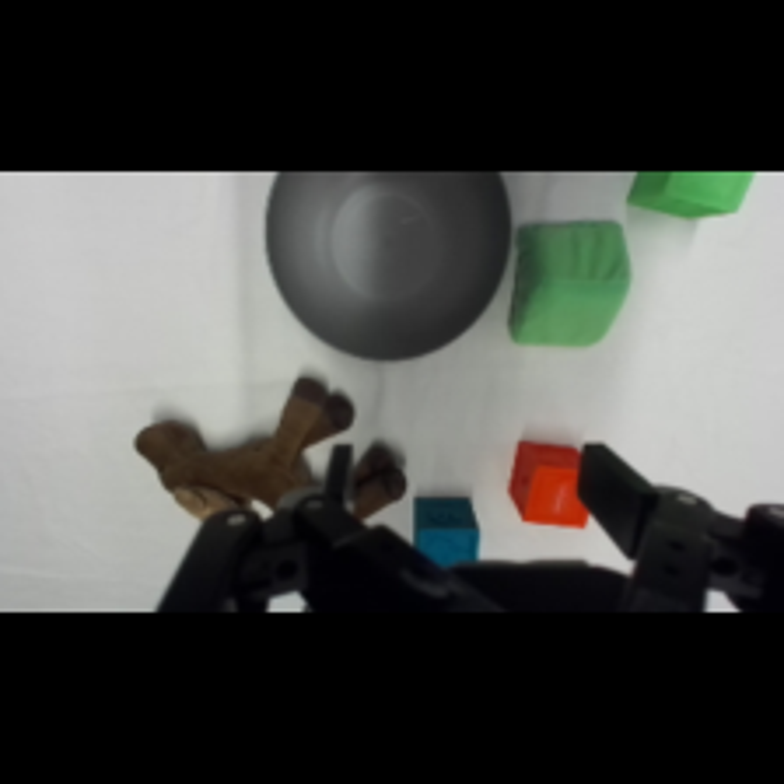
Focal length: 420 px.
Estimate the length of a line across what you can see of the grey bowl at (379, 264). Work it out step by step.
Real size ≈ 16.9 cm
Edge pixels: (274, 266), (502, 266)
Size in pixels = 502 - 274 = 228 px
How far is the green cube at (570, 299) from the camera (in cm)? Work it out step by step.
Real size ≈ 9.5 cm
Edge pixels: (570, 225), (570, 344)
Size in pixels = 344 - 225 = 119 px
Distance = focal length × real size / size in pixels = 420 × 9.5 / 119 = 33.5 cm
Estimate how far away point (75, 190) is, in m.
0.350
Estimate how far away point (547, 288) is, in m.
0.328
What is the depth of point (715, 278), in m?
0.364
